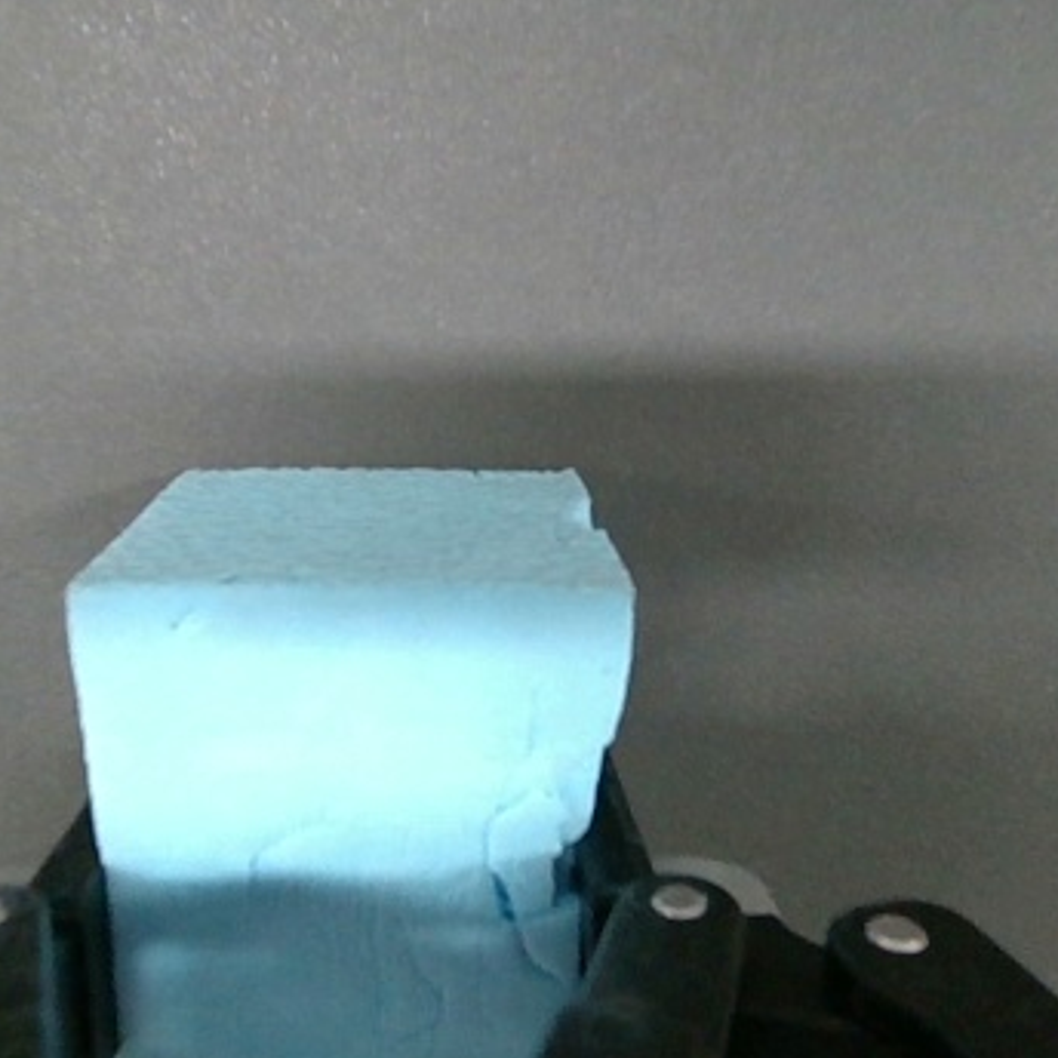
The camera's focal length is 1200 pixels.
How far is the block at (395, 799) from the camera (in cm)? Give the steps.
Actual span ≈ 5.1 cm
Edges: (93, 799), (592, 799)
Span in pixels = 592 - 93 = 499 px
Distance = focal length × actual span / span in pixels = 1200 × 5.1 / 499 = 12.3 cm
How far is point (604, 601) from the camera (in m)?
0.121
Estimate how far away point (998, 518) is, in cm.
17.7
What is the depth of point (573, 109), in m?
0.171
